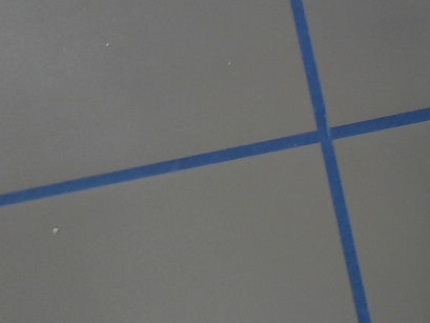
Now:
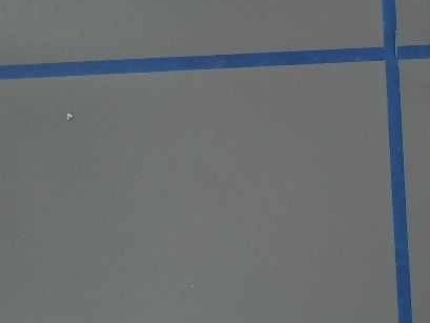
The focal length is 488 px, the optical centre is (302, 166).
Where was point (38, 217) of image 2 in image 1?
[40, 321]
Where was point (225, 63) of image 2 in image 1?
[180, 166]
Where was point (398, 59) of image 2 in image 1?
[332, 139]
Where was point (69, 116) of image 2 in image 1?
[55, 230]
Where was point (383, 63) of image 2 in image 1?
[318, 145]
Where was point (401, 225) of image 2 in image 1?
[357, 290]
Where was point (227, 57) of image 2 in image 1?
[181, 160]
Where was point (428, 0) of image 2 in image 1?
[351, 82]
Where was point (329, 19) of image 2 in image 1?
[265, 113]
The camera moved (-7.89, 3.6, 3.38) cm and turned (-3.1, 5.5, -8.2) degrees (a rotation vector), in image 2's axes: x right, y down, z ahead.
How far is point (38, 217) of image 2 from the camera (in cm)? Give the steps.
Same point in image 1: (40, 321)
Lens distortion: small
With the camera's turn undone = (40, 321) rotated by (3.1, -5.5, 8.2) degrees = (-38, 257)
Disparity in x = -38 - 38 = -76 px
Pixels from centre = -38 - 302 = -340 px
Depth = (focal length * move right - pixels from centre * move ahead) / disparity = (488 * (-7.89) - (-340) * 3.38) / (-76) = (-3850.32 - (-1149.2)) / (-76) = -2701.12 / (-76) = 35.5 cm
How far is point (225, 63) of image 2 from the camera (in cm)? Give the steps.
Same point in image 1: (180, 166)
Lens distortion: small
With the camera's turn undone = (180, 166) rotated by (3.1, -5.5, 8.2) degrees = (132, 118)
Disparity in x = 132 - 225 = -93 px
Pixels from centre = 132 - 302 = -170 px
Depth = (focal length * move right - pixels from centre * move ahead) / disparity = (488 * (-7.89) - (-170) * 3.38) / (-93) = (-3850.32 - (-574.6)) / (-93) = -3275.72 / (-93) = 35.2 cm
